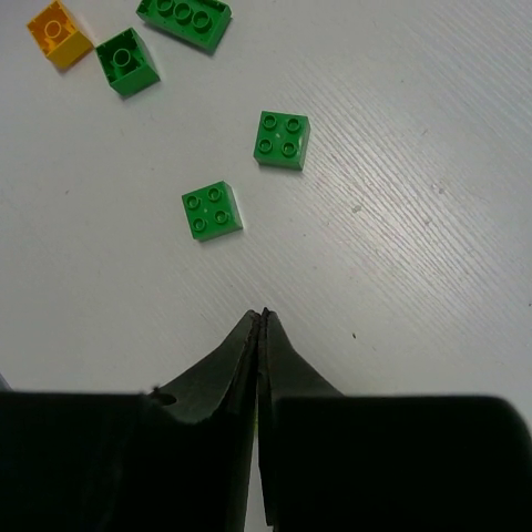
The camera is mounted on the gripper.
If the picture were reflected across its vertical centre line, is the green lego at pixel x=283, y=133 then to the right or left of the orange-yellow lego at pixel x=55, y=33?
Left

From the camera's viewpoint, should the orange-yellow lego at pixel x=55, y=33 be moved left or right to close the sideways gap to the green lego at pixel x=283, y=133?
Right

